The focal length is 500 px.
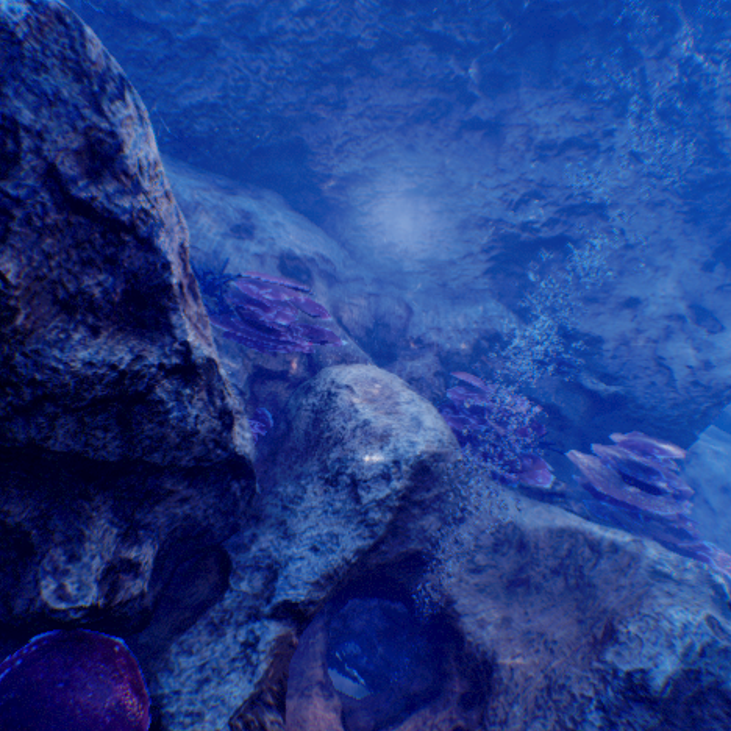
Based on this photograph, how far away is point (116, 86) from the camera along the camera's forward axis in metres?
2.84

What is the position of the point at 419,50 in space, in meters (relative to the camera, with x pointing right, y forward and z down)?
(0.66, 6.58, -3.96)

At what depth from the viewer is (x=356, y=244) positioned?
7595 millimetres

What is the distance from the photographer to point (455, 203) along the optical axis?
7.27 metres

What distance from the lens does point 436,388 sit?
6494mm

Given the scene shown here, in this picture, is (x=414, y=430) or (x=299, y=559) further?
(x=414, y=430)

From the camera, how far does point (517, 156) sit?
7.12 m

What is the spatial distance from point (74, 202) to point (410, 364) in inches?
178

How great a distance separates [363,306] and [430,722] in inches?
191

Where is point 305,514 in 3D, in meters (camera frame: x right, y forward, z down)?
(-0.45, 3.59, 1.10)

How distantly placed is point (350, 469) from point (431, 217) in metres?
4.75

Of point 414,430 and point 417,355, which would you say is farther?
point 417,355

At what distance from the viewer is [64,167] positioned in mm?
2483

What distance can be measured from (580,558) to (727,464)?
650cm

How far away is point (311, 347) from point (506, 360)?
306 cm

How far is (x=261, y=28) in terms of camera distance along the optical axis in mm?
6394

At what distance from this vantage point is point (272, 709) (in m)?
2.86

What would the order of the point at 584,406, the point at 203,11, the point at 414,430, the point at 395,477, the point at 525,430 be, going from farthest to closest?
the point at 584,406 → the point at 203,11 → the point at 525,430 → the point at 414,430 → the point at 395,477

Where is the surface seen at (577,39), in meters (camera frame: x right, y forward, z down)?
(2.71, 6.83, -4.18)

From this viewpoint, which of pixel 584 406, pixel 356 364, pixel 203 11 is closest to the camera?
pixel 356 364

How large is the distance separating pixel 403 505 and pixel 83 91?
3.32m

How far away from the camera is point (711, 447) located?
30.9ft

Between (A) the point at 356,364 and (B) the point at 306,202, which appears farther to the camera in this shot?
(B) the point at 306,202
